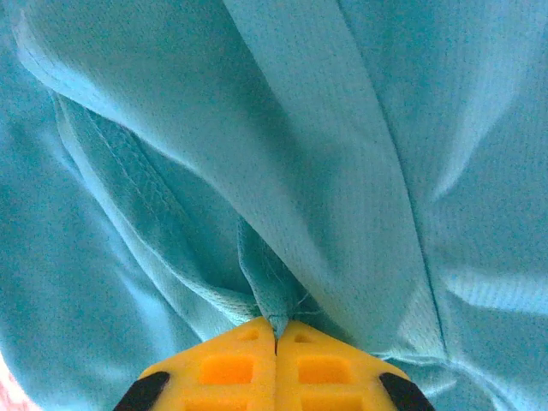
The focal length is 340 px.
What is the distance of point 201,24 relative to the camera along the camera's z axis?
86 millimetres

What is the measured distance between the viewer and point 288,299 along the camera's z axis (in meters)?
0.091

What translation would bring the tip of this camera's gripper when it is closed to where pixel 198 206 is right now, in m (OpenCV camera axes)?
(-0.023, -0.036, 0.008)

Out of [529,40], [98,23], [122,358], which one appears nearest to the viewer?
[529,40]

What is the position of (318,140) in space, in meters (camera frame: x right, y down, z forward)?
(0.011, -0.016, 0.081)

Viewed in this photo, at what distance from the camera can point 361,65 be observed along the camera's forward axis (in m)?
0.076

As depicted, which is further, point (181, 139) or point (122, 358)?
point (122, 358)

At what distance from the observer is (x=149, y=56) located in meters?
0.086

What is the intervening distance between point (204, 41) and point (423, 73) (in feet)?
0.177

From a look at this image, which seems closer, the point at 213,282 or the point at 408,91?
the point at 408,91

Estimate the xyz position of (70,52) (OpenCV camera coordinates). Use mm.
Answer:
(-53, -41, 87)

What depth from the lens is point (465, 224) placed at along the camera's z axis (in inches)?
3.07

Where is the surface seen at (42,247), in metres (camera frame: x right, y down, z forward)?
(-0.088, 0.015, 0.128)

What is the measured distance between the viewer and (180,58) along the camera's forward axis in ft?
0.283

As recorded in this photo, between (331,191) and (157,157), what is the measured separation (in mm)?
56

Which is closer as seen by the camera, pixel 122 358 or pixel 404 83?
pixel 404 83

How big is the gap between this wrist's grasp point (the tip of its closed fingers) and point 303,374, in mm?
23

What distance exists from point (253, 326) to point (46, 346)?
0.095 metres

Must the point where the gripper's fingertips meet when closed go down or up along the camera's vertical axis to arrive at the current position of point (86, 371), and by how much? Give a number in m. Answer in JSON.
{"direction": "down", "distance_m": 0.026}

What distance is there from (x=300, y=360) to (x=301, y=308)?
23mm

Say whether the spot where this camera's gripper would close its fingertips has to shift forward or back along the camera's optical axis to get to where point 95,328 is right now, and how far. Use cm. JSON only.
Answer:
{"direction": "forward", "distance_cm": 3.5}

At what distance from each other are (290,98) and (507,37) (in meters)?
0.045

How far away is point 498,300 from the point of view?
3.09 inches

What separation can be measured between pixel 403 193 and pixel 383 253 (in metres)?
0.015

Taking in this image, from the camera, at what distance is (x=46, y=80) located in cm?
10.0

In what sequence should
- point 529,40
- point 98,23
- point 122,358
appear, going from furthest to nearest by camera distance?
point 122,358
point 98,23
point 529,40

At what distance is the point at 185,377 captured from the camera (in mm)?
62
